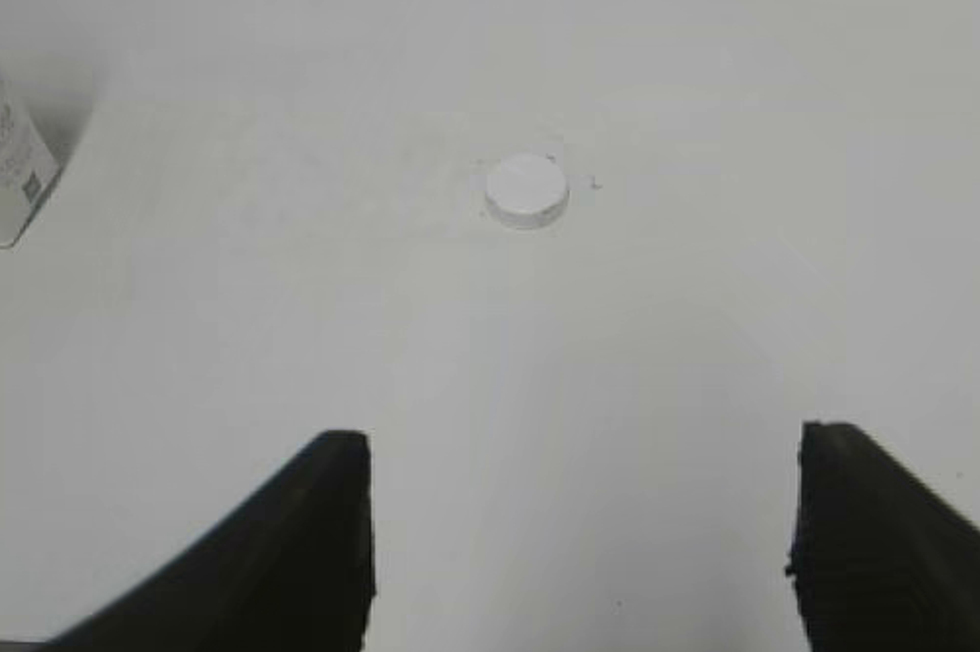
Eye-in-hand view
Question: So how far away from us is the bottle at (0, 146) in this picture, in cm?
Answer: 40.6

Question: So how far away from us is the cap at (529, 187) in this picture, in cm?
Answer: 46.1

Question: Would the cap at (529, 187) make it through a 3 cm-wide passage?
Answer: nope

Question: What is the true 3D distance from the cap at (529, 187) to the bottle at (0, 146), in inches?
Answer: 8.8

